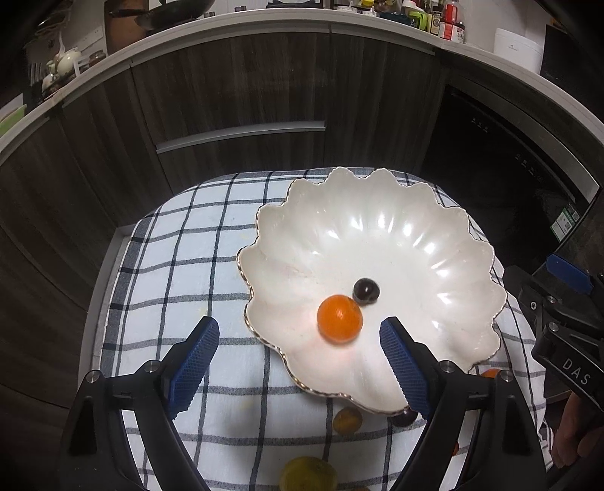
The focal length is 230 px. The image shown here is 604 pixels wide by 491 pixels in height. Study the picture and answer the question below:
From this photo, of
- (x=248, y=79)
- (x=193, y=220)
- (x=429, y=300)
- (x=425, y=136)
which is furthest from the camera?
(x=425, y=136)

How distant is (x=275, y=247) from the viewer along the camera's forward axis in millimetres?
248

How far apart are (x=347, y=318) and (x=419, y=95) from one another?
801 mm

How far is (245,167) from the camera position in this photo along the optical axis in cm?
75.9

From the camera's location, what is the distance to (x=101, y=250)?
73.5 cm

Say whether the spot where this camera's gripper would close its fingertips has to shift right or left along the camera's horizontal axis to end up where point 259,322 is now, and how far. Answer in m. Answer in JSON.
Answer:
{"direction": "left", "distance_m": 0.032}

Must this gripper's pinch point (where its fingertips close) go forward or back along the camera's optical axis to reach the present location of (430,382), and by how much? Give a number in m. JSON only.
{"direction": "back", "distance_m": 0.069}

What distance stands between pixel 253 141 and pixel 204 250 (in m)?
0.542

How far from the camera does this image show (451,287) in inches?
9.35

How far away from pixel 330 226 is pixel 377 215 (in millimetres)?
69

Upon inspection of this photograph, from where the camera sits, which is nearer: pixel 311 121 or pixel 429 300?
pixel 429 300

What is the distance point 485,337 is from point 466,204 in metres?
0.599

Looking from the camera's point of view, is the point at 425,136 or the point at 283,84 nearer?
the point at 283,84

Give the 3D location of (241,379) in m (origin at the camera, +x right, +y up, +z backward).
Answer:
(-0.057, -0.120, -0.199)

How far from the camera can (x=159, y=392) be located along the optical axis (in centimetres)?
5.7

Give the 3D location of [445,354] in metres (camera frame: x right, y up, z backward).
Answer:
(0.150, -0.100, -0.189)

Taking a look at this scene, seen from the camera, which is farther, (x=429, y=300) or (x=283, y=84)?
(x=283, y=84)

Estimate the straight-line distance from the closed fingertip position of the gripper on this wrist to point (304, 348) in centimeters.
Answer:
8.2

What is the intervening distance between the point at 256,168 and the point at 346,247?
608mm

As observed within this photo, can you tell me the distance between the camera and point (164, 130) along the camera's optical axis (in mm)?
581

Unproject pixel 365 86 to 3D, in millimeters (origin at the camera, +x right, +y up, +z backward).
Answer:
(205, 535, -557)

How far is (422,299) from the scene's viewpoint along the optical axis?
0.792 feet

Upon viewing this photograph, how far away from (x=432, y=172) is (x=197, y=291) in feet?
2.818

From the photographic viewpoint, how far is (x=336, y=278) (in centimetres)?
26.3

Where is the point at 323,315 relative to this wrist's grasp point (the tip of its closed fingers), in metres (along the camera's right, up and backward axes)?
(0.021, -0.017, -0.071)

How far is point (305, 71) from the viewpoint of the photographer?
512mm

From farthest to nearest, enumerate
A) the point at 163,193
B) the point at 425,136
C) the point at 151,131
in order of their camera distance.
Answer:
the point at 163,193
the point at 425,136
the point at 151,131
